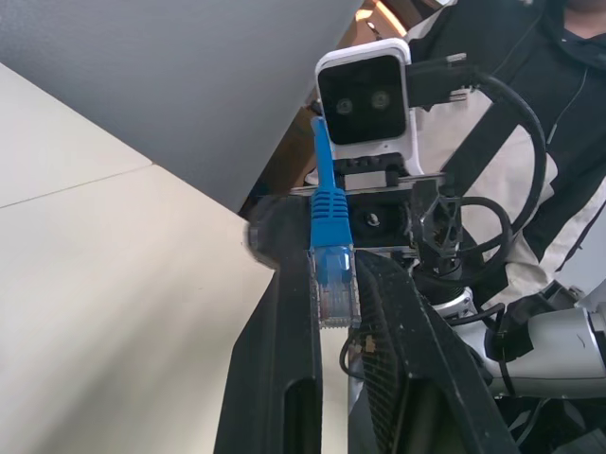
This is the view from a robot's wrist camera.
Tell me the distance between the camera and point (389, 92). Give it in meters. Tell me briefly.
Point (389, 92) lies at roughly 0.176 meters from the camera.
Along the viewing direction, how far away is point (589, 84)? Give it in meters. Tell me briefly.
The image puts point (589, 84) at a depth of 0.717 meters.
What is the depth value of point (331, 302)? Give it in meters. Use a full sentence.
The estimated depth of point (331, 302) from the camera is 0.090 meters.
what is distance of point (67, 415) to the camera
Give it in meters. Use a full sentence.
Seen from the camera, point (67, 415) lies at a depth of 0.260 meters.
